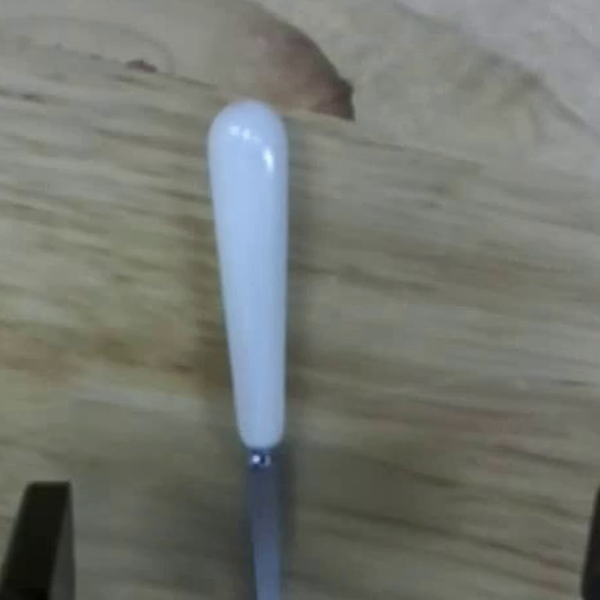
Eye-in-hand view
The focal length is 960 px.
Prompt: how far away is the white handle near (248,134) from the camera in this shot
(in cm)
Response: about 16.1 centimeters

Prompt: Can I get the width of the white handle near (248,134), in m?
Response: about 0.011 meters

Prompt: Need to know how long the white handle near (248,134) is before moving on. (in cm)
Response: about 6.1 centimeters

